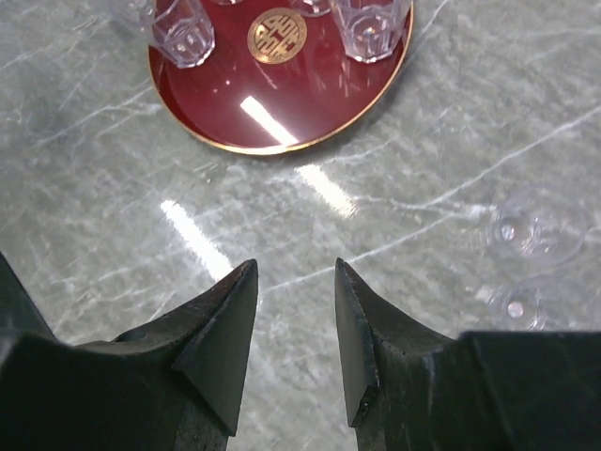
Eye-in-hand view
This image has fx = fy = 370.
| the short tumbler at column 370, row 23 separation from fingertips | 308 mm |
| the gold emblem lateral offset | left: 33 mm |
| fingertip plane to the gold emblem | 355 mm |
